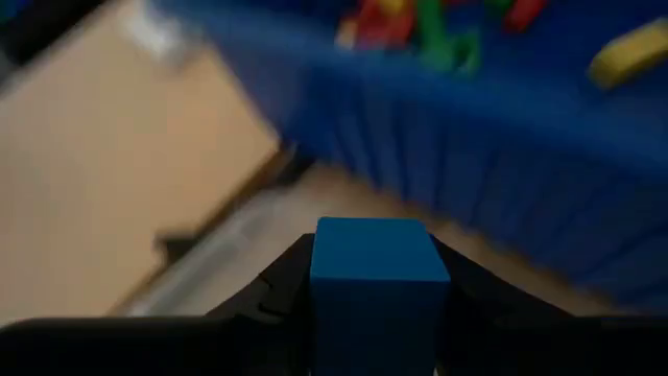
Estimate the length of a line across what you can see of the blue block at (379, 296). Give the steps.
True span ≈ 3.0 cm
Endpoints: (310, 296), (447, 296)
Span in pixels = 447 − 310 = 137 px
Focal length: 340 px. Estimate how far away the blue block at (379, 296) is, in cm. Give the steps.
Depth = focal length × true span ÷ span in pixels = 340 × 3.0 ÷ 137 = 7.4 cm
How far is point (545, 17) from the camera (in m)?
0.409
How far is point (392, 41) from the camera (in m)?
0.420
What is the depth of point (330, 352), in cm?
8.0
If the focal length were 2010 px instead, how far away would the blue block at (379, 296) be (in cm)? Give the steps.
Depth = focal length × true span ÷ span in pixels = 2010 × 3.0 ÷ 137 = 44.0 cm
